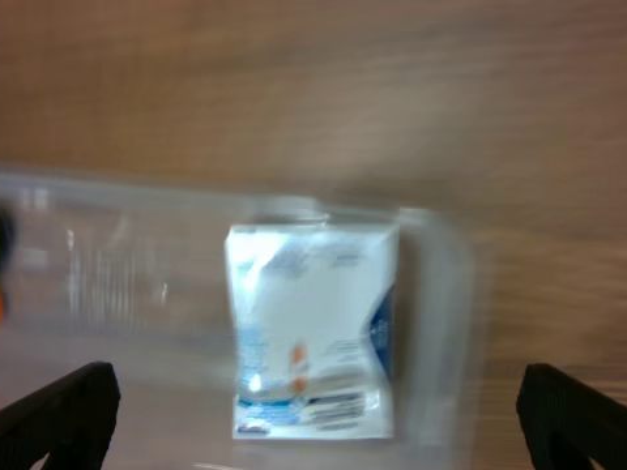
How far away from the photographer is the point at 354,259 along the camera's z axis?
0.611 feet

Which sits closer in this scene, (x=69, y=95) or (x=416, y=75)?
(x=416, y=75)

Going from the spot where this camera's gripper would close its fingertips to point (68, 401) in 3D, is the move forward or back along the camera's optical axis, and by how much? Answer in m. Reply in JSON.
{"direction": "back", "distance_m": 0.017}

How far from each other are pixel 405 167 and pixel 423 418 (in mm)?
150

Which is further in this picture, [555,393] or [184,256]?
[184,256]

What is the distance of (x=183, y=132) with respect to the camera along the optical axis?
0.254 m

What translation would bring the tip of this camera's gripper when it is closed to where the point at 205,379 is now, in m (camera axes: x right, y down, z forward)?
(-0.068, 0.057, 0.172)

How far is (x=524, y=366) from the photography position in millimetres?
245

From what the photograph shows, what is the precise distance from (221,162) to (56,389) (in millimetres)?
190

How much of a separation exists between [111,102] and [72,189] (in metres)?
0.060

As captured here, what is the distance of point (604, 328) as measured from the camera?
238 millimetres

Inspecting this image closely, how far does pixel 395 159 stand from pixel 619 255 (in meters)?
0.135

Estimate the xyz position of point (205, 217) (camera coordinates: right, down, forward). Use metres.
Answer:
(-0.065, -0.011, 0.257)

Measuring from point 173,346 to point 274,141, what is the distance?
0.143 metres

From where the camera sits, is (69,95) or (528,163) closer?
(528,163)

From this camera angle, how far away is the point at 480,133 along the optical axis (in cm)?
23.6

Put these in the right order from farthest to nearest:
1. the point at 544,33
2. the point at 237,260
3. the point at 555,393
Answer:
1. the point at 544,33
2. the point at 237,260
3. the point at 555,393

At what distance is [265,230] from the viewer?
7.78 inches

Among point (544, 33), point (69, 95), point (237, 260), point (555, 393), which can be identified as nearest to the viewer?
point (555, 393)

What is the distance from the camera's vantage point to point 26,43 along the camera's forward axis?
259 mm

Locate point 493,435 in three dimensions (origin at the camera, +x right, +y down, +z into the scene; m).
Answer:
(0.107, 0.119, 0.251)

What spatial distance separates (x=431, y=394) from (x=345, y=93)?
0.185 m

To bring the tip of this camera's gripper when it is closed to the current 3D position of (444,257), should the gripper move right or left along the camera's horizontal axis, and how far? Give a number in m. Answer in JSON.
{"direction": "right", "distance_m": 0.076}

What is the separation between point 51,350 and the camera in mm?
276

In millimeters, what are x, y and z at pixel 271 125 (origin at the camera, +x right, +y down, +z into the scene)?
(-25, -64, 248)

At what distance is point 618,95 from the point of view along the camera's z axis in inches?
8.90

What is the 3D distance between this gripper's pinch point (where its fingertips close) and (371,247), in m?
0.100
